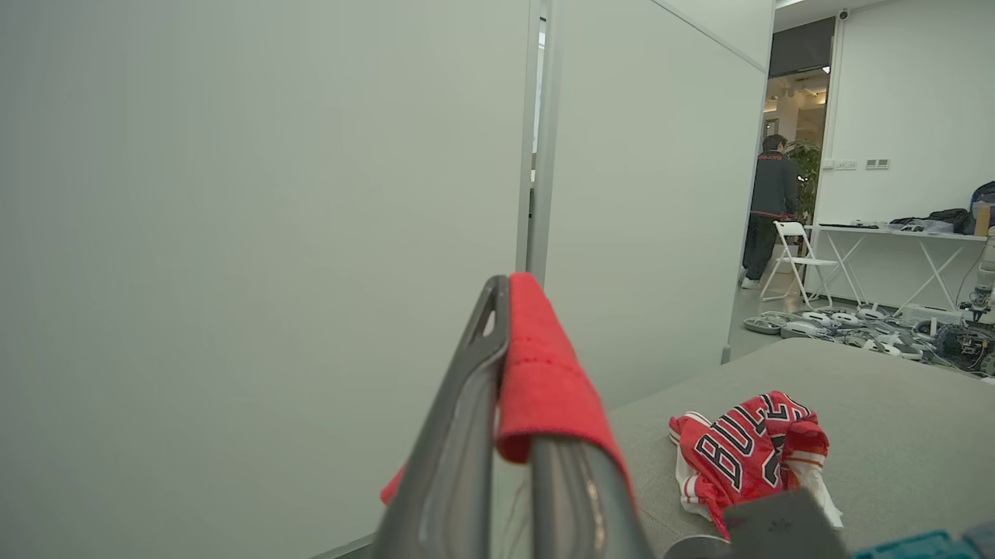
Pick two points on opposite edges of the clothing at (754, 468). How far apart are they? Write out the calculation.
Actual size ≈ 17.4 cm
Edge pixels: (677, 482), (825, 456)
Size in pixels = √((825 - 677)² + (482 - 456)²) = 150 px
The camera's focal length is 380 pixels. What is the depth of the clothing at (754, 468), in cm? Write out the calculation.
Depth = focal length × actual size / size in pixels = 380 × 17.4 / 150 = 44.1 cm
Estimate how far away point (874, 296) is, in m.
2.96
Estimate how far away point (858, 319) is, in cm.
231.6
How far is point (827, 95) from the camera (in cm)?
330.4
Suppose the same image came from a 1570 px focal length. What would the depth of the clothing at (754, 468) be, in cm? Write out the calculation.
Depth = focal length × actual size / size in pixels = 1570 × 17.4 / 150 = 182.1 cm
